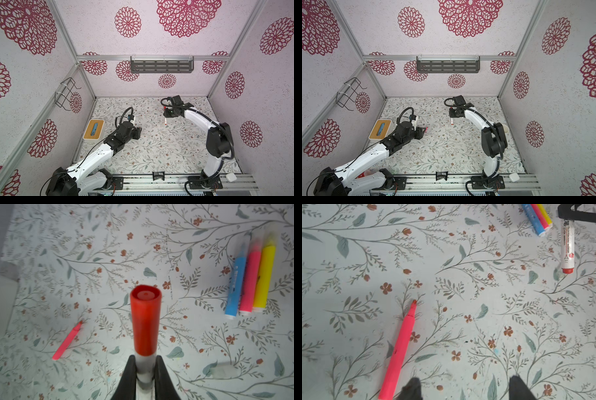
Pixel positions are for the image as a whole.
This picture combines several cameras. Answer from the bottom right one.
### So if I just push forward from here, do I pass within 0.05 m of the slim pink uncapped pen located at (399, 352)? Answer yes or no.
no

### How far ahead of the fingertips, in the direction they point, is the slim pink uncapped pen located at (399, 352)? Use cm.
10.8

